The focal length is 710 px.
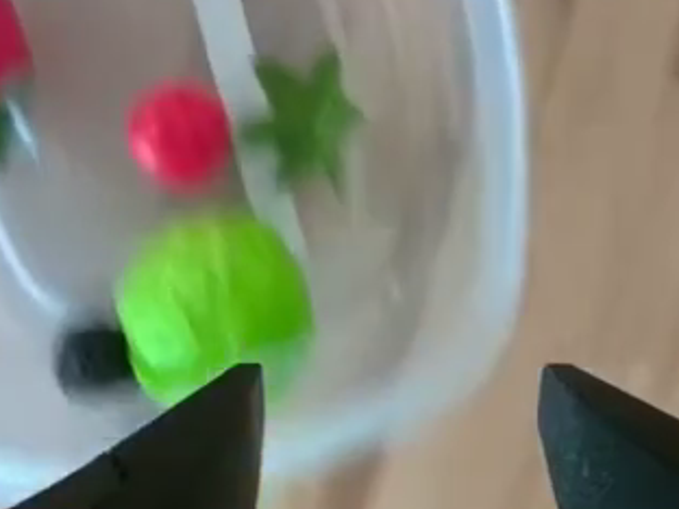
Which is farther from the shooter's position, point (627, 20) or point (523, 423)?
point (523, 423)

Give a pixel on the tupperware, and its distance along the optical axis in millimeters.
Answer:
(466, 166), 213 millimeters

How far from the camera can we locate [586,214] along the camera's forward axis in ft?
0.731

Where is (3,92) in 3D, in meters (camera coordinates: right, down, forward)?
(-0.086, -0.041, 0.182)

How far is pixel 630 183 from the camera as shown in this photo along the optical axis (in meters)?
0.223

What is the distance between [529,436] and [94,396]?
0.143 meters

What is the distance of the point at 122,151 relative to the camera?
19.7 centimetres

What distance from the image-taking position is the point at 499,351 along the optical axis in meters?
0.230

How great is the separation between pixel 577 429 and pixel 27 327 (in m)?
0.165

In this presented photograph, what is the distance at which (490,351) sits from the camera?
23.0 centimetres

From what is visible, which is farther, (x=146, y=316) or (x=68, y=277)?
(x=68, y=277)

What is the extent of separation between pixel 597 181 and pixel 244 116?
11.1 cm

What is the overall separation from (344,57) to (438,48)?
2.7 cm

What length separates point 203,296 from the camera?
0.169m

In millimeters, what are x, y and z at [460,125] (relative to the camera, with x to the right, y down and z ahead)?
(36, -38, 210)

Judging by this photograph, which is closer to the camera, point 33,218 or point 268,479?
point 33,218

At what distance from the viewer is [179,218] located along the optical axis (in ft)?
0.667

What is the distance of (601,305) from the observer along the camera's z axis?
0.232m
